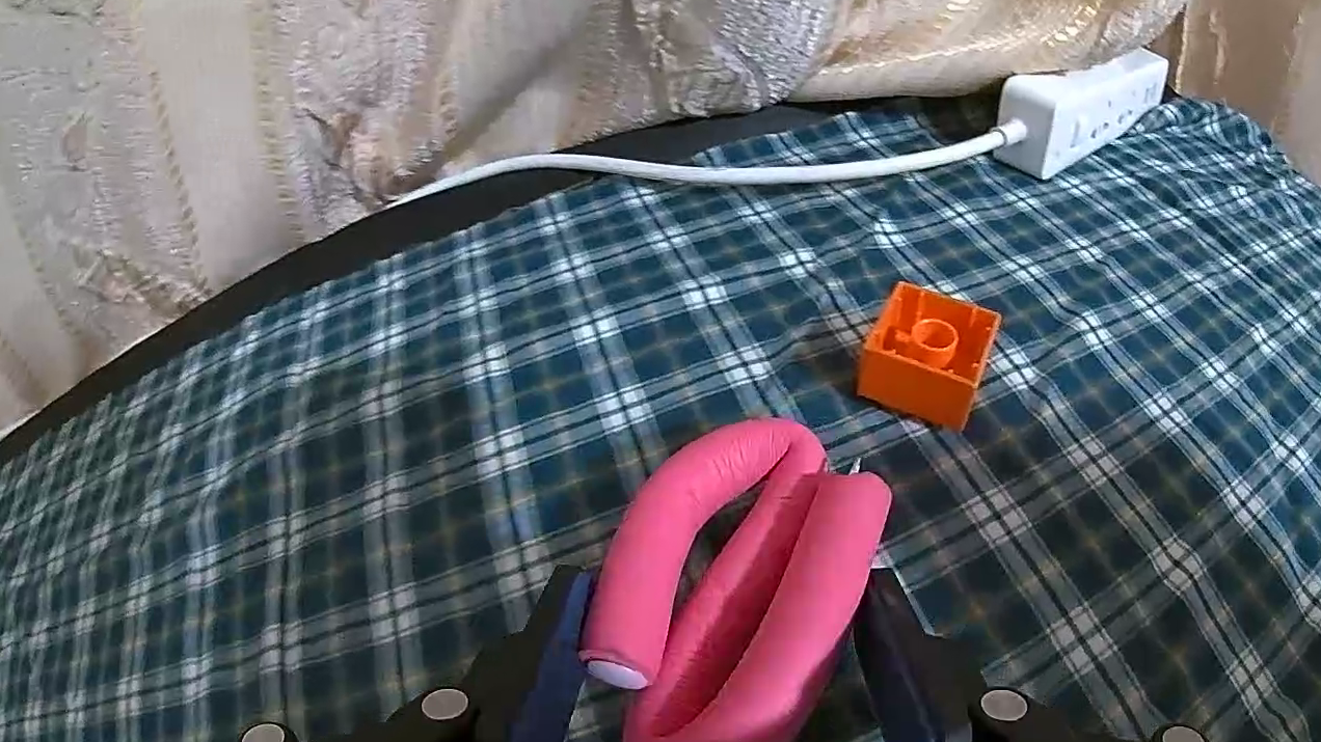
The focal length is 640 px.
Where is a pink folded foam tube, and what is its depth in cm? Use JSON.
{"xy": [751, 614], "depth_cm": 11.4}
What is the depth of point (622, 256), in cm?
23.4
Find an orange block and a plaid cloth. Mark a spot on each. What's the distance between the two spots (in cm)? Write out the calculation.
Orange block: at (927, 355), depth ≈ 16.1 cm
Plaid cloth: at (304, 490), depth ≈ 17.1 cm
Gap in the image plane ≈ 19.0 cm
Depth gap = 17.1 − 16.1 = 1.0 cm
Distance = √(gap in the image plane² + depth gap²) = √(19.0² + 1.0²) = 19.0 cm
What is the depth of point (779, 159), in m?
0.279
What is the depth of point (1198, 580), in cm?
12.9
